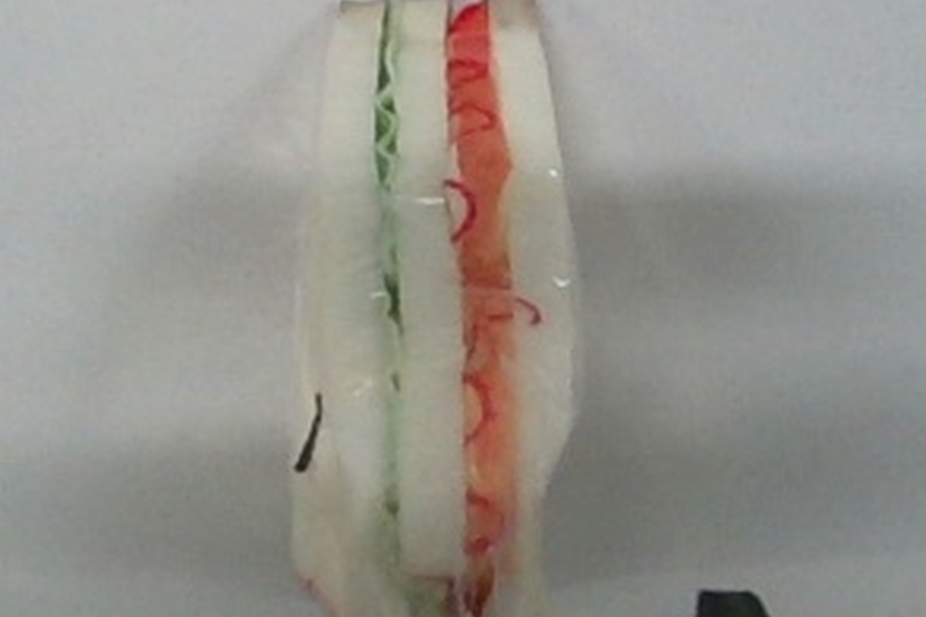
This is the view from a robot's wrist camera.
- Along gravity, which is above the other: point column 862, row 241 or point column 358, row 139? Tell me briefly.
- Of point column 862, row 241 and point column 358, row 139, point column 358, row 139 is higher.
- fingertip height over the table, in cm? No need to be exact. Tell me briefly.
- To bring its tips level with the table, the hand must descend 14 centimeters.
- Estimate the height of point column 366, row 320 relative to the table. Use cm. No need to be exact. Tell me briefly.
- Measured up from the table, point column 366, row 320 is at 6 centimeters.
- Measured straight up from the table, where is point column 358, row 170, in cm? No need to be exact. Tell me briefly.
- Relative to the table, the height of point column 358, row 170 is 4 centimeters.
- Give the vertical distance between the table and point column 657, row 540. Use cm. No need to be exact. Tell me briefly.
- Relative to the table, the height of point column 657, row 540 is 0 centimeters.
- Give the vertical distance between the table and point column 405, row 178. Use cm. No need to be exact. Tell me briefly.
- Measured up from the table, point column 405, row 178 is at 4 centimeters.
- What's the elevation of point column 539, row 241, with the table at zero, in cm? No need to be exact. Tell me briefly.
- Relative to the table, the height of point column 539, row 241 is 5 centimeters.
